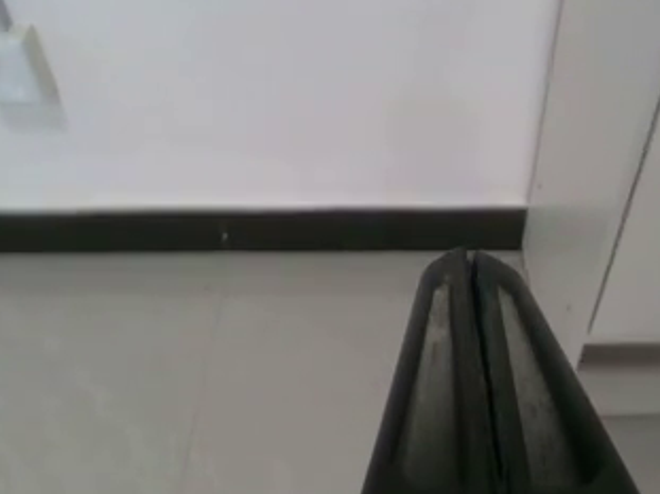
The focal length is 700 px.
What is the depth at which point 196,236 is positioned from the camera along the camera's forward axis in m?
0.807

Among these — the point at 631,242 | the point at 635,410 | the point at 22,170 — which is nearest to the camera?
the point at 631,242

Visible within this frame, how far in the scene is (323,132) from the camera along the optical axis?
72.4 cm

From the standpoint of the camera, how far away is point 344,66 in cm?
67.7

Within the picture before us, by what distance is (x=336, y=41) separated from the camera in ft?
2.175

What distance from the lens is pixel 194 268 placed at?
80.5cm

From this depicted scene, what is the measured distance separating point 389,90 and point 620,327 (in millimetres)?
320

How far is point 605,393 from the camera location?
636 millimetres

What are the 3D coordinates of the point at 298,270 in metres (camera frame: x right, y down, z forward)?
(-0.035, 0.027, 0.792)

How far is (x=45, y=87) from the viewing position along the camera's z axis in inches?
27.53

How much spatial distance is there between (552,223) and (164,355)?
41.5 cm

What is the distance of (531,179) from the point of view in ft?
2.441

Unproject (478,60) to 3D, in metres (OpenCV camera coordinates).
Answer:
(0.142, -0.178, 0.662)

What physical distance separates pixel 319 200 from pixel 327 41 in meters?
0.180

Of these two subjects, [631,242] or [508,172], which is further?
[508,172]

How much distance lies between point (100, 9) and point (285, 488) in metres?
0.461

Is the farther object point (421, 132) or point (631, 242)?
point (421, 132)

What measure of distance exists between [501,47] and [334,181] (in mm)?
224

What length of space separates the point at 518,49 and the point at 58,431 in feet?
1.871

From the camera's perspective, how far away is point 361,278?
0.779 m

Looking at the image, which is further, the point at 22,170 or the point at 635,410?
the point at 22,170

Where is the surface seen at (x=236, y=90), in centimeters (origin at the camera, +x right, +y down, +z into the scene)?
(-8.9, -15.2, 70.2)

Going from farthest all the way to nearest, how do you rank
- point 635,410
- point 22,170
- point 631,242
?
1. point 22,170
2. point 635,410
3. point 631,242
